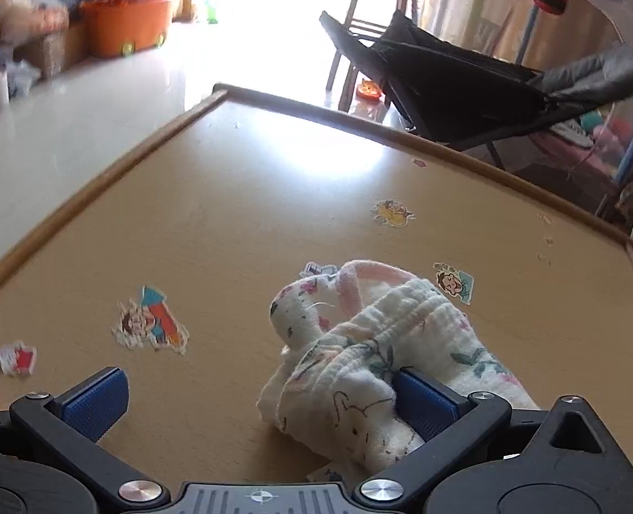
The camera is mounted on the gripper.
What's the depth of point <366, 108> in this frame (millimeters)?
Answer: 1749 mm
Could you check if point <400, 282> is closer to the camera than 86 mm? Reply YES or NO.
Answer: NO
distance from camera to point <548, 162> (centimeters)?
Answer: 117.7 cm
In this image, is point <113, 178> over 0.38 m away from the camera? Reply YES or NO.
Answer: NO
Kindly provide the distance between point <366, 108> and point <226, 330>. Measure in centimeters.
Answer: 173.6 cm
